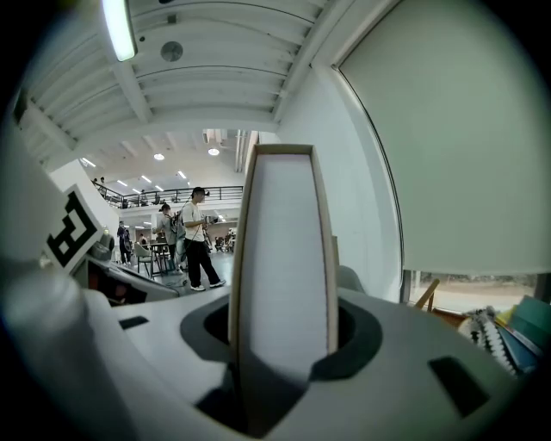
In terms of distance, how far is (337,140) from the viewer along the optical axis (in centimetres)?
77.8

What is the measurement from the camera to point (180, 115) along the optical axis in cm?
122.9

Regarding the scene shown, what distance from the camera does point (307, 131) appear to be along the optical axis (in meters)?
1.09

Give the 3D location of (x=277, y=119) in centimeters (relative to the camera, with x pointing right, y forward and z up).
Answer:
(-2.1, 162.6, 148.8)

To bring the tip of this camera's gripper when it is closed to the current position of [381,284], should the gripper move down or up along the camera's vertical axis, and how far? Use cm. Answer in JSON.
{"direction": "down", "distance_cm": 28.6}

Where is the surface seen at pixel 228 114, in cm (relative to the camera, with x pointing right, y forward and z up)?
(-70.7, 145.6, 147.8)

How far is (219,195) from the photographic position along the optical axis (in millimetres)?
5903

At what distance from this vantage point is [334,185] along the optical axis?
34.23 inches

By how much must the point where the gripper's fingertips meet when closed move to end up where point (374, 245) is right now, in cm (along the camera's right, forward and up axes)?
(51.1, 48.9, -7.7)

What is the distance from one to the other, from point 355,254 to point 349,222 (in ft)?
0.67

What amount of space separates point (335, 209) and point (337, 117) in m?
0.67

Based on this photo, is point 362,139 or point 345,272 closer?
point 362,139

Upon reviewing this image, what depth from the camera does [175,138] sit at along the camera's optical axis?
417.3 centimetres

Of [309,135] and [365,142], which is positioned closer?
[365,142]

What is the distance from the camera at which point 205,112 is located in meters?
1.34

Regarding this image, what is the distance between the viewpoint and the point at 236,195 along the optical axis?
6.22m

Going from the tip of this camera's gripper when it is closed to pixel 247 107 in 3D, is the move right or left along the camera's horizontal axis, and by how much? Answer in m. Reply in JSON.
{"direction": "left", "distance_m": 0.456}

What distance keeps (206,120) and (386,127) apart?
6.560ft

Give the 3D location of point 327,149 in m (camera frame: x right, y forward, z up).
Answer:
(0.371, 0.891, 0.546)

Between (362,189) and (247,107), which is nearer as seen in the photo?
(362,189)

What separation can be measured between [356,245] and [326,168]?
604 millimetres

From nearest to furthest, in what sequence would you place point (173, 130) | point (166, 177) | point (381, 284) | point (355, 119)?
point (381, 284)
point (355, 119)
point (173, 130)
point (166, 177)

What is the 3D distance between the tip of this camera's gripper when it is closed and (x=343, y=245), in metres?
0.85

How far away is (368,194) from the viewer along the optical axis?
0.61 metres

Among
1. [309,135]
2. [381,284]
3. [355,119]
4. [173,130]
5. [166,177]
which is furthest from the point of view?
[166,177]

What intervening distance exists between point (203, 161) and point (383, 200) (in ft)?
23.13

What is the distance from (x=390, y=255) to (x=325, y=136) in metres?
0.93
